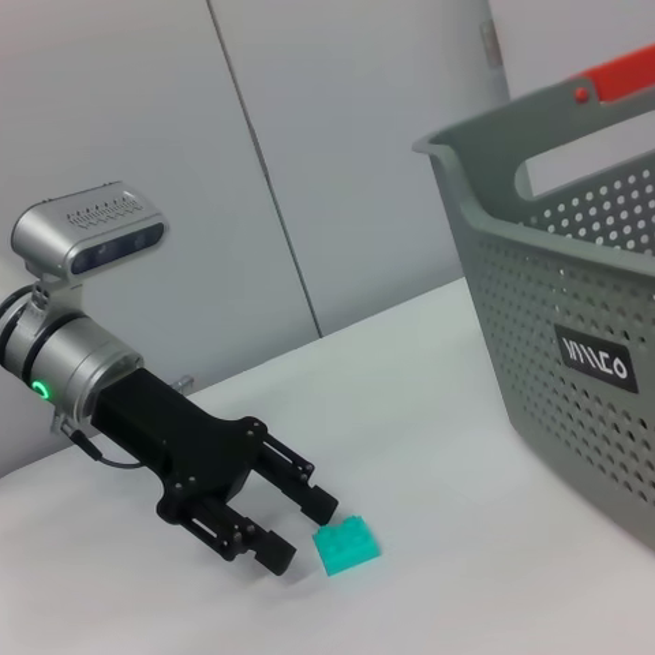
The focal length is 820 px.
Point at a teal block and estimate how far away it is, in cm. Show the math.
Position in the image: (347, 547)
Opposite edges: (318, 555), (371, 533)
Size in pixels = √((371 − 318)² + (555 − 533)²) = 57 px
True size ≈ 3.3 cm
Depth = focal length × true size / size in pixels = 820 × 3.3 / 57 = 47.5 cm
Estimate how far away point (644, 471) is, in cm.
36.5
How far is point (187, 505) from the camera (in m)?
0.457
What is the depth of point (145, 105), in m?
0.774
